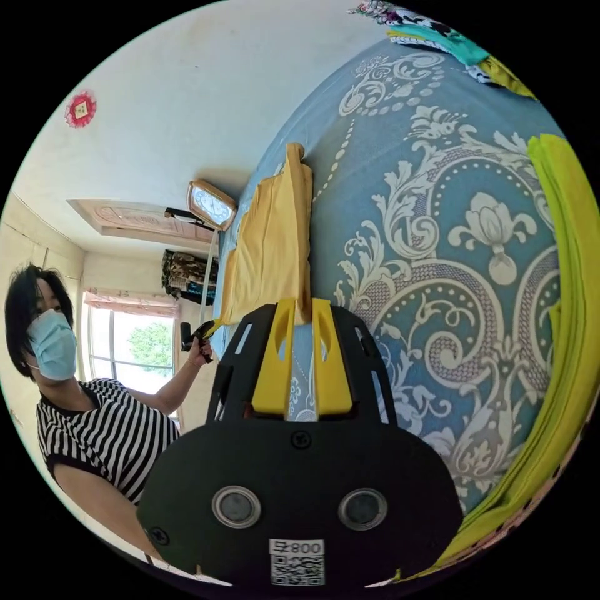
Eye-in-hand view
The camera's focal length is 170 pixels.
<question>How far back from point (230, 303) is point (225, 235) along the optical axis?
a. 57.3 cm
b. 26.1 cm
c. 125.9 cm</question>
<answer>a.</answer>
<question>Could you tell me how far apart point (360, 176) and point (358, 246) really are?
a. 2.9 cm
b. 16.4 cm
c. 9.2 cm
d. 5.1 cm</question>
<answer>c.</answer>
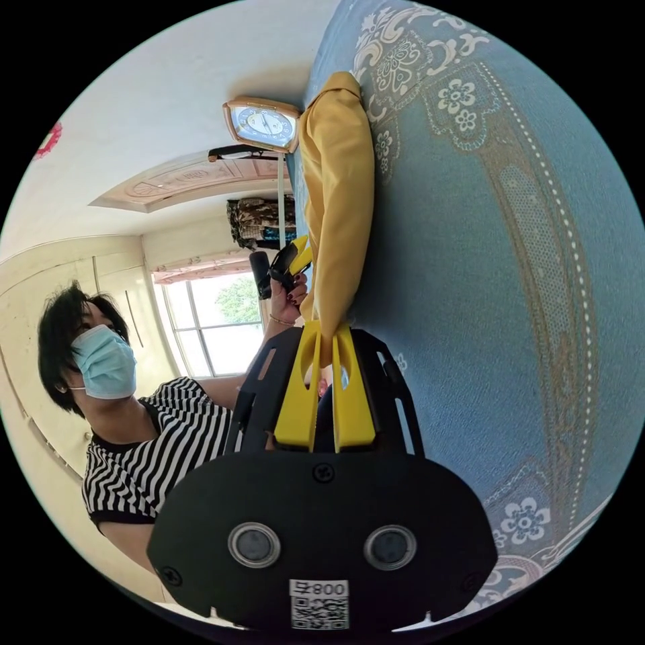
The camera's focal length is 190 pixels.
<question>How far back from point (174, 267) is point (178, 356) along the optical axis?
a. 404.3 cm
b. 188.1 cm
c. 869.1 cm
d. 87.5 cm</question>
<answer>d.</answer>
<question>Could you tell me how far apart point (178, 356) and point (174, 267) really are?
a. 206.4 cm
b. 95.0 cm
c. 43.7 cm
d. 20.1 cm</question>
<answer>a.</answer>
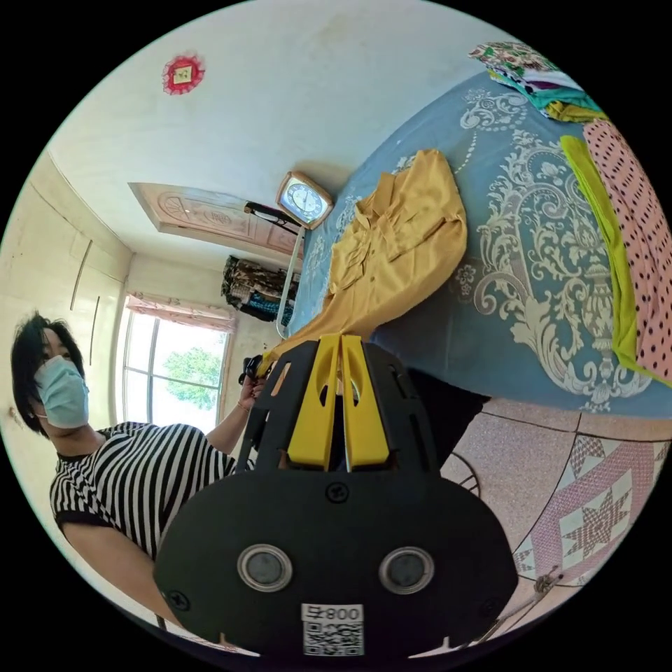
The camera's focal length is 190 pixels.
<question>How far back from point (288, 194) is point (175, 392) along the optical axis?
a. 175.1 cm
b. 293.4 cm</question>
<answer>a.</answer>
<question>Could you tell me how far apart point (288, 194) and point (255, 339) really are?
a. 535.8 cm
b. 266.5 cm
c. 2165.2 cm
d. 1077.0 cm</question>
<answer>b.</answer>
